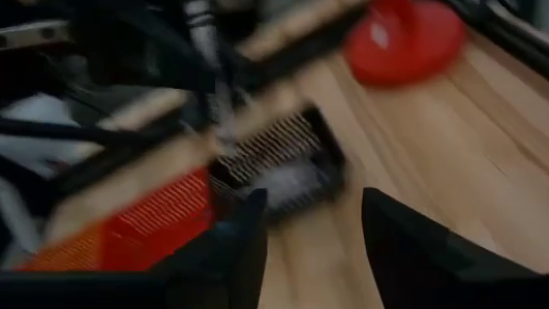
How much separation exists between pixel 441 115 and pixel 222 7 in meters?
0.26

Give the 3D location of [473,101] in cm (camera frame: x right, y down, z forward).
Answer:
(21.1, -5.6, 34.7)

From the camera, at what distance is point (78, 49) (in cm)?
16.9

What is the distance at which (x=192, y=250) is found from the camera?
6.7 cm

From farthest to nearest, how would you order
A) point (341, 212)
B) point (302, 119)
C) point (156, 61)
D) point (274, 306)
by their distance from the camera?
point (302, 119), point (341, 212), point (274, 306), point (156, 61)

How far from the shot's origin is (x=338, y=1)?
573 mm

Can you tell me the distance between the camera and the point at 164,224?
1.461ft

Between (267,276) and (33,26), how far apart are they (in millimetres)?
280

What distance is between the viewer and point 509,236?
0.858 ft

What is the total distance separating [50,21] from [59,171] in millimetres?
565

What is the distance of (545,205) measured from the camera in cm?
26.2

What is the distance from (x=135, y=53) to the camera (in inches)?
6.72

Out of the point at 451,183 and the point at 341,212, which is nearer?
the point at 451,183

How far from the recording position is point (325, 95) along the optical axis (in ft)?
1.51

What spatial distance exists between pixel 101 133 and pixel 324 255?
40.8 centimetres

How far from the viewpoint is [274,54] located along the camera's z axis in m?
0.55

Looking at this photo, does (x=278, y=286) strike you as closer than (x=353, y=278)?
No

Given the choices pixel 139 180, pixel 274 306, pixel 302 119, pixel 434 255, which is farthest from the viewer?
pixel 139 180

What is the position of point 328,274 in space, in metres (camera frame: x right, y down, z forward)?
(0.050, 0.111, 0.314)

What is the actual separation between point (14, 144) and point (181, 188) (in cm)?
41.5

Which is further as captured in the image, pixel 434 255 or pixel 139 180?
pixel 139 180

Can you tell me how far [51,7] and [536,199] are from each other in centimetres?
35.6

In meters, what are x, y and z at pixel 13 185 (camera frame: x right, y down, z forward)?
(-0.430, 0.051, 0.564)
